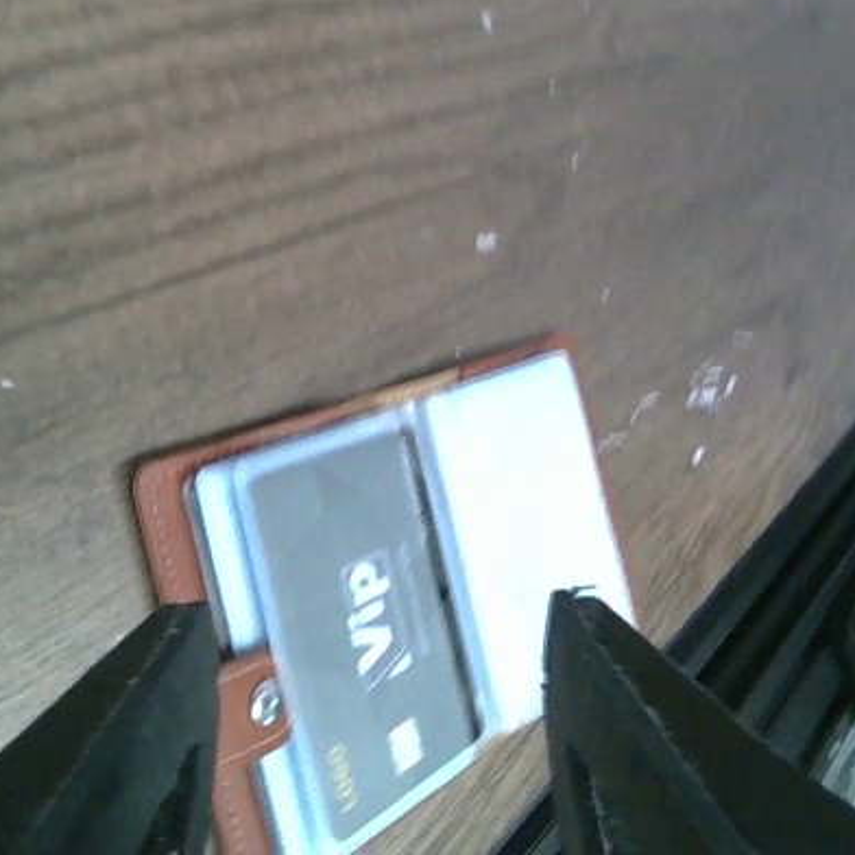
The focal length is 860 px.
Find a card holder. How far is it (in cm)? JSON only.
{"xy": [249, 729], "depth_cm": 18.1}
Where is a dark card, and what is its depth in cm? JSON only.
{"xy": [380, 696], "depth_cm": 20.8}
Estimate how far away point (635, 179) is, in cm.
33.1
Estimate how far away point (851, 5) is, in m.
0.503
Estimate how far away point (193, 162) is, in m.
0.210
